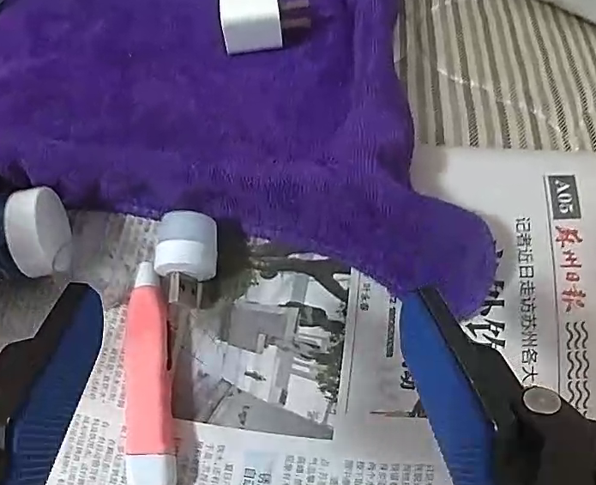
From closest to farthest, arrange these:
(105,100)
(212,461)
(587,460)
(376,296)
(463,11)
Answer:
(587,460) → (212,461) → (376,296) → (105,100) → (463,11)

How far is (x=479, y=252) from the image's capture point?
17.3cm

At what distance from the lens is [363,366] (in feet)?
0.612

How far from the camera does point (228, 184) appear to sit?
184 mm

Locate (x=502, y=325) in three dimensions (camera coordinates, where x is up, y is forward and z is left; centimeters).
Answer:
(-3.3, 18.6, -7.6)

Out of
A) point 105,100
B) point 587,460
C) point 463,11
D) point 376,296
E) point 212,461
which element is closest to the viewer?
point 587,460

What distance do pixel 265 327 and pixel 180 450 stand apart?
0.055 m

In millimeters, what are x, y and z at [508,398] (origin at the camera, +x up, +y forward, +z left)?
(-27, 81, -35)

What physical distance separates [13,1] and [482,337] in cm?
34.7

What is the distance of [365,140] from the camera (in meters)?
0.184

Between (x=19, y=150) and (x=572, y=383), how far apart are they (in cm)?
23.5

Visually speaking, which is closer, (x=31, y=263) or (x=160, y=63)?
(x=31, y=263)

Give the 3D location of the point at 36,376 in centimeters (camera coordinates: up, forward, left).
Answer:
(-2.4, 8.0, 4.3)

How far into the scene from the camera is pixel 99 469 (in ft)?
0.562

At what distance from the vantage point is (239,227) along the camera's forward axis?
0.205 meters

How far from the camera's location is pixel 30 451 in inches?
2.84

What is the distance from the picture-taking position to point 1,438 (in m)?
0.068

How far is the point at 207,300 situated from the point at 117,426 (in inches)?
2.37

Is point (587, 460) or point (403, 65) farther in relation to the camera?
point (403, 65)

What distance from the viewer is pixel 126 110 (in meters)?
0.241

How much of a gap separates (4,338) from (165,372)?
3.01 inches

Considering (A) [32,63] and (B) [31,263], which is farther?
(A) [32,63]

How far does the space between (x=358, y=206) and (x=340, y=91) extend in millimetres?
83
